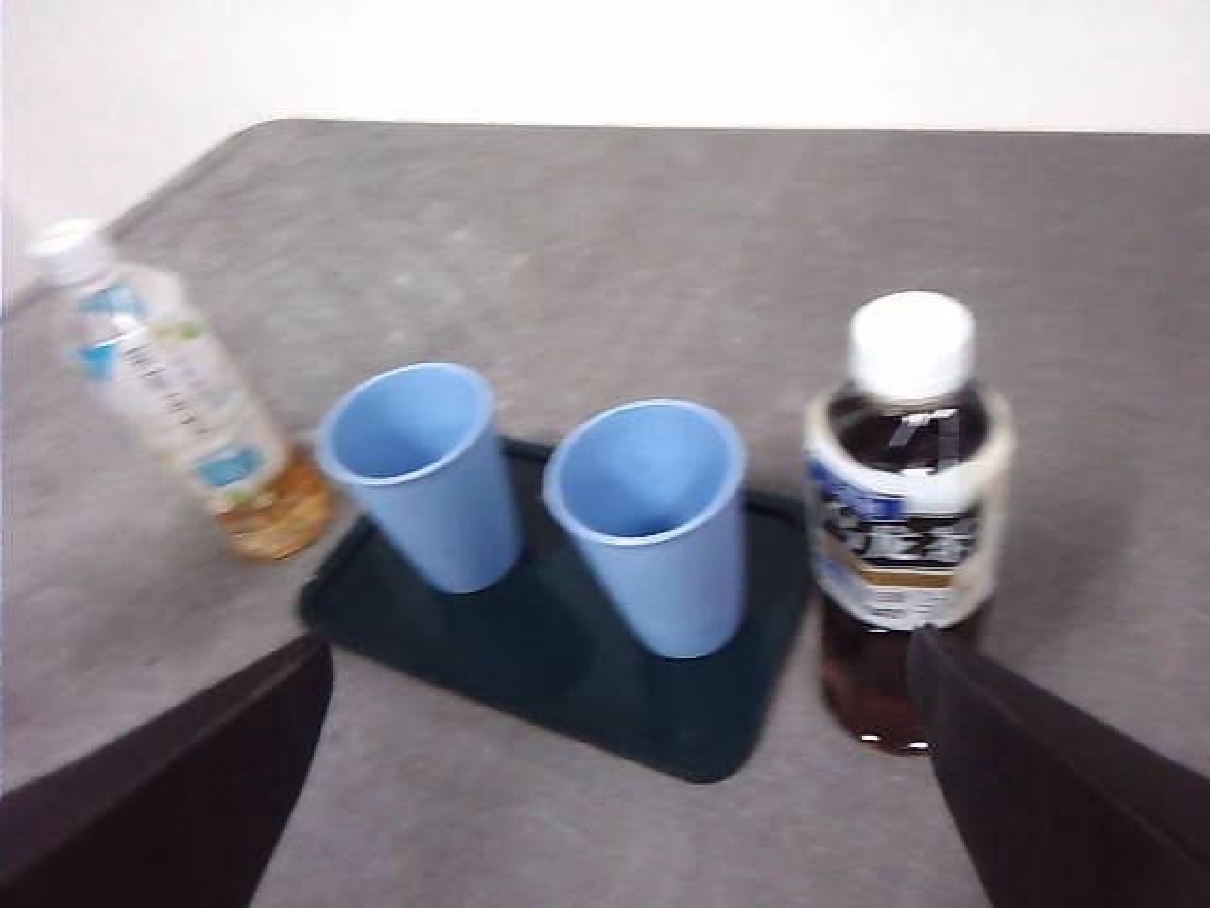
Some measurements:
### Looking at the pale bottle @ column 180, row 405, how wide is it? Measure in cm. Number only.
6.0

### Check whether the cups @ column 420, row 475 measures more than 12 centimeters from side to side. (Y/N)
N

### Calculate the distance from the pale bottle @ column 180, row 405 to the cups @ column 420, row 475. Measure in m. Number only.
0.138

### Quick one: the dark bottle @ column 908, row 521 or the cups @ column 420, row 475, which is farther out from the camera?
cups

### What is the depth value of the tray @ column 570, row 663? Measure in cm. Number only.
42.3

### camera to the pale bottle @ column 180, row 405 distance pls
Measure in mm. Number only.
423

